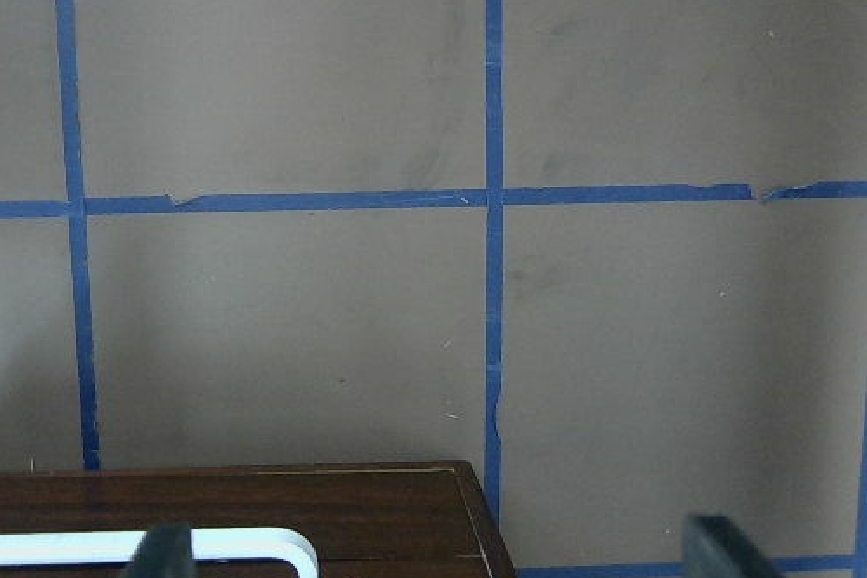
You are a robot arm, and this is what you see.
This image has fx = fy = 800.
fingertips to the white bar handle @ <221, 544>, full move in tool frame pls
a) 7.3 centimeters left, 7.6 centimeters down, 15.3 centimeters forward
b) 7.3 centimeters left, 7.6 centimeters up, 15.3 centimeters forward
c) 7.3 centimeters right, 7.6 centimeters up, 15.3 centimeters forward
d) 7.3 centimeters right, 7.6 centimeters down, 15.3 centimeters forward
a
